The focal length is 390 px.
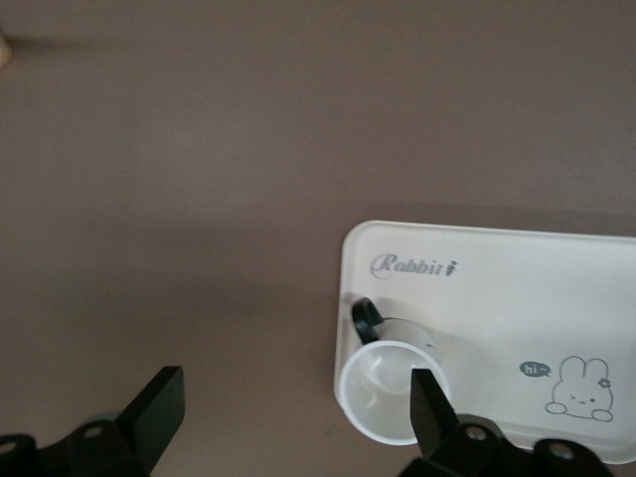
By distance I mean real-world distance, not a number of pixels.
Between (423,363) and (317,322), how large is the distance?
4.81 inches

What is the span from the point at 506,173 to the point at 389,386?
25.2 cm

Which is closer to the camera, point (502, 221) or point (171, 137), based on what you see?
point (502, 221)

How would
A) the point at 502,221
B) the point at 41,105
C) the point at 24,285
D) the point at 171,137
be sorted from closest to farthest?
the point at 502,221, the point at 171,137, the point at 41,105, the point at 24,285

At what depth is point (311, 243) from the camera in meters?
0.428

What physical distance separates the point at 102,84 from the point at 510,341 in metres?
0.554

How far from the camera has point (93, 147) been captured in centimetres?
48.3

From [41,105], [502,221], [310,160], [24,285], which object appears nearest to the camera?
[502,221]

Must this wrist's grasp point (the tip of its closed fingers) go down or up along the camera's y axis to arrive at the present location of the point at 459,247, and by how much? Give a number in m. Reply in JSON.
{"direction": "up", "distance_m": 0.057}

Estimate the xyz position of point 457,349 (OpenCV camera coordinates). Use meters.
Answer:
(0.141, 0.111, 0.398)

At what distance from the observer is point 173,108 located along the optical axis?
45.3 cm

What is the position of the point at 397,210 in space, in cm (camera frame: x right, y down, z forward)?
(7.9, -3.4, 40.3)

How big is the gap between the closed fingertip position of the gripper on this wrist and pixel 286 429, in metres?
0.333

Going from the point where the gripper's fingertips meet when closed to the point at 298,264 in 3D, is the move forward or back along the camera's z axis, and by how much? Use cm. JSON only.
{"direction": "forward", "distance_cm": 26.9}

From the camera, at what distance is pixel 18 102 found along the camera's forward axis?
0.504m

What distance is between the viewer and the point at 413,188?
397 millimetres

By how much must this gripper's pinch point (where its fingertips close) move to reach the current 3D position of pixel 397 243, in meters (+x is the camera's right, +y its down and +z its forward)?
(0.090, -0.061, 0.238)

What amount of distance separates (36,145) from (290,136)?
35.3 centimetres

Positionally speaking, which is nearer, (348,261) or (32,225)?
(348,261)

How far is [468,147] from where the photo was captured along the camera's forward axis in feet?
1.252

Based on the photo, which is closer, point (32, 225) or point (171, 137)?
point (171, 137)

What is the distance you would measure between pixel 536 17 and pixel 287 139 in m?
0.266

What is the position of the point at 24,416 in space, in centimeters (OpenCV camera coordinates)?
(-42.6, 25.0, 54.9)

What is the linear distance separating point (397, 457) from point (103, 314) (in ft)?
1.327

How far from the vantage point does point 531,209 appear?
0.373m

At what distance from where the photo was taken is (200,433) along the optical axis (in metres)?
0.483

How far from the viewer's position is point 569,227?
14.43 inches
